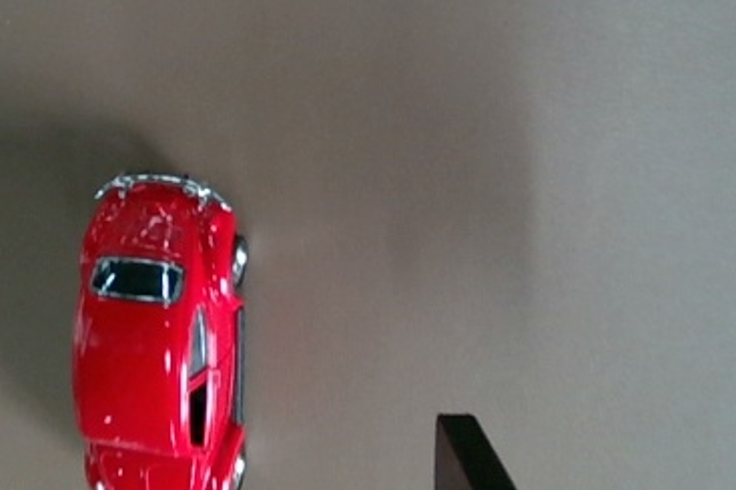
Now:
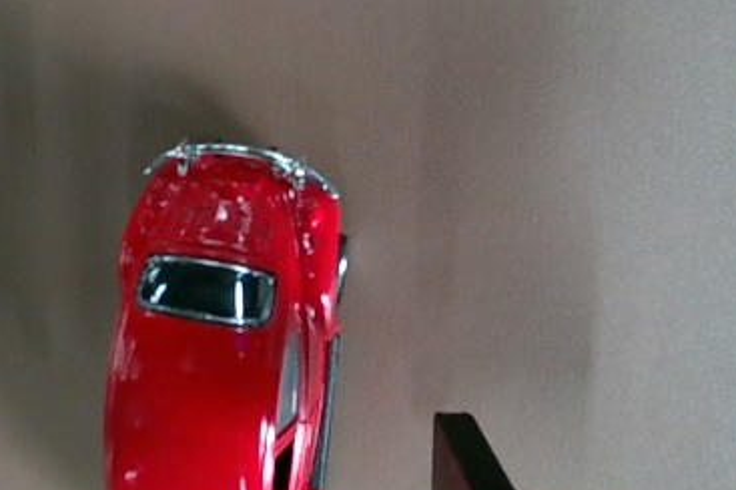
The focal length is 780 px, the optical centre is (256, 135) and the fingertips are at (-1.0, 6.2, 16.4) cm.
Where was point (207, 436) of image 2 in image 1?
[144, 384]
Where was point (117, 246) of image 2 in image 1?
[77, 249]
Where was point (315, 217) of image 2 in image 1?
[214, 224]
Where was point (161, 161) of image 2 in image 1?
[106, 188]
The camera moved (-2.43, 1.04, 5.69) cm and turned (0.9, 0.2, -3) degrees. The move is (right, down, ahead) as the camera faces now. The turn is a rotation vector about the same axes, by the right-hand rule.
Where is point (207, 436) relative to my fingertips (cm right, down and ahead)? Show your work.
Match in image 1: (144, 384)
Lens distortion: small
With the camera's turn undone = (144, 384) rotated by (-0.9, -0.2, 3) degrees = (127, 391)
Disparity in x = 127 - 207 = -80 px
Pixels from centre = 127 - 256 = -129 px
Depth = (focal length * move right - pixels from centre * move ahead) / disparity = (780 * (-2.43) - (-129) * 5.69) / (-80) = (-1895.4 - (-734.01)) / (-80) = -1161.39 / (-80) = 14.5 cm
Right of the camera = (x - centre x) * depth / focal length = (207 - 256) * 14.5 / 780 = -0.9 cm
Down from the camera = (y - centre y) * depth / focal length = (436 - 135) * 14.5 / 780 = 5.6 cm
From the fingertips = (right, down, depth) - fingertips = (-0.9, 5.6, 14.5) - (-1.0, 6.2, 16.4) = (0.1, -0.6, -1.9) cm
If I closed now, would that point be between the fingertips? yes
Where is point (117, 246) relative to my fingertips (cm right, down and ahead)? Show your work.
Match in image 1: (77, 249)
Lens distortion: small
With the camera's turn undone = (77, 249) rotated by (-0.9, -0.2, 3) degrees = (68, 252)
Disparity in x = 68 - 117 = -49 px
Pixels from centre = 68 - 256 = -188 px
Depth = (focal length * move right - pixels from centre * move ahead) / disparity = (780 * (-2.43) - (-188) * 5.69) / (-49) = (-1895.4 - (-1069.72)) / (-49) = -825.68 / (-49) = 16.9 cm
Right of the camera = (x - centre x) * depth / focal length = (117 - 256) * 16.9 / 780 = -3.0 cm
Down from the camera = (y - centre y) * depth / focal length = (246 - 135) * 16.9 / 780 = 2.4 cm
From the fingertips = (right, down, depth) - fingertips = (-3.0, 2.4, 16.9) - (-1.0, 6.2, 16.4) = (-2.0, -3.8, 0.5) cm
If I closed now, would that point be between the fingertips? no
